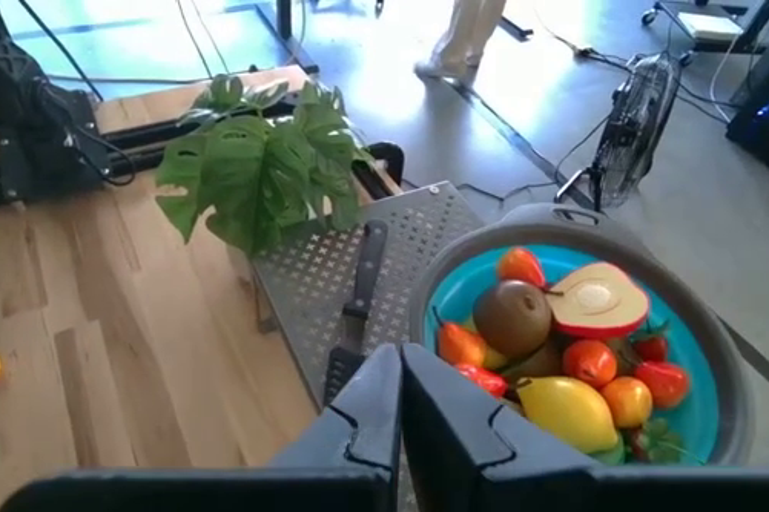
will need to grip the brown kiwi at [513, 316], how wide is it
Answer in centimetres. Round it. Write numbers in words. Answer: five centimetres
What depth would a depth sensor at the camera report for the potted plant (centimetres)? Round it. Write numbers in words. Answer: thirty-nine centimetres
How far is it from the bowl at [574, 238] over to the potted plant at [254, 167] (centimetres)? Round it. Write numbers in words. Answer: twenty-five centimetres
